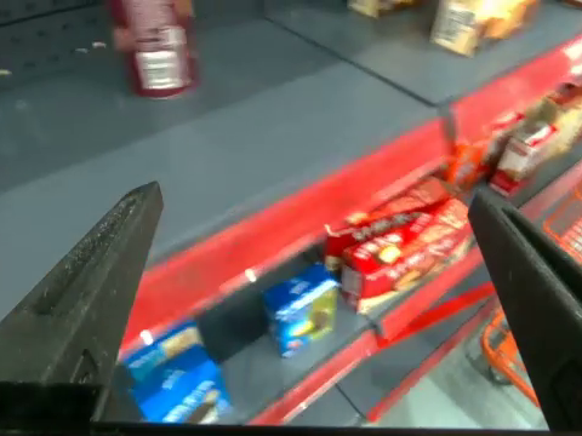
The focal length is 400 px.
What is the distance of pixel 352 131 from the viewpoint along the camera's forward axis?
0.350 metres

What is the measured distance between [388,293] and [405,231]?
111 millimetres

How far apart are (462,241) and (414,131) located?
0.439 meters

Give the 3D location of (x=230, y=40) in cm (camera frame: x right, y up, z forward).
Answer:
(-7.1, 20.5, 46.7)

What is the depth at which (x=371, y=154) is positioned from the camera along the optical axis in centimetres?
33.5

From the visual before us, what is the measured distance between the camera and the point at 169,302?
0.259m

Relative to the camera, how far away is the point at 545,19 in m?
0.498

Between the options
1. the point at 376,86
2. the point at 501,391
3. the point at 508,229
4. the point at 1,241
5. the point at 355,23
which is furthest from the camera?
the point at 501,391

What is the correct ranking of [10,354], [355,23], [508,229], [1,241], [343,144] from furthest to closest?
[355,23]
[343,144]
[1,241]
[508,229]
[10,354]

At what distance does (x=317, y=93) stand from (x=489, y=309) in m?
0.978

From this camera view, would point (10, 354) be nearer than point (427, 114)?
Yes

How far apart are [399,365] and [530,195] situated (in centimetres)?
51.4

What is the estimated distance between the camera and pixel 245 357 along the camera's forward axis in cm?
63.5

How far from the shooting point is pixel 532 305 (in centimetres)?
9.6

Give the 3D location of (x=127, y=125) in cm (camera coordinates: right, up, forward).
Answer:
(-14.5, 8.2, 35.4)

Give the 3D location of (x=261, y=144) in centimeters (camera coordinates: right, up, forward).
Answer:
(-2.6, 6.1, 33.6)

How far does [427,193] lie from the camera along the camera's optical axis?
2.381 feet

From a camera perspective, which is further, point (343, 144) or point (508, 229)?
point (343, 144)

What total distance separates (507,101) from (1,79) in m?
0.505

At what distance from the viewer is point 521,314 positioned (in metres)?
0.101

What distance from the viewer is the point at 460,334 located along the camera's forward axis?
108.0 centimetres

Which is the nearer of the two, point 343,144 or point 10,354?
point 10,354

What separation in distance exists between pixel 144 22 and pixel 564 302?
0.345 m
